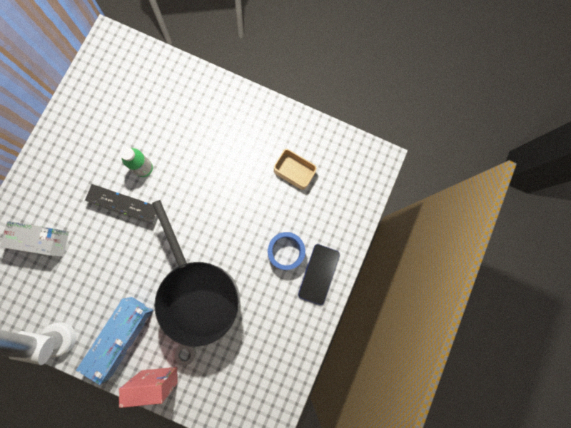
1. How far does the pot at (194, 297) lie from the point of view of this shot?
1061 mm from the camera.
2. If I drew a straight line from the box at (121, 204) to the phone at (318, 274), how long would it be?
Close to 559 mm.
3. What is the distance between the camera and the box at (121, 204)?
Roughly 1052 mm from the viewpoint.
